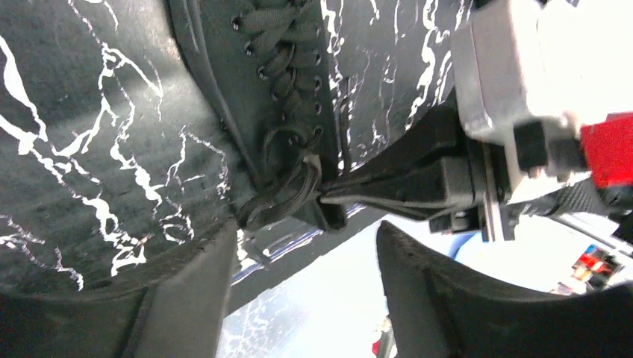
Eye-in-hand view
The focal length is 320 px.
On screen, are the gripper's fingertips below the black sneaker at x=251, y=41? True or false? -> True.
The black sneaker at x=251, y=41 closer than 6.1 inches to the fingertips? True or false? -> True.
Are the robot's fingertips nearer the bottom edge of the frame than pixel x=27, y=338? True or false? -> False.
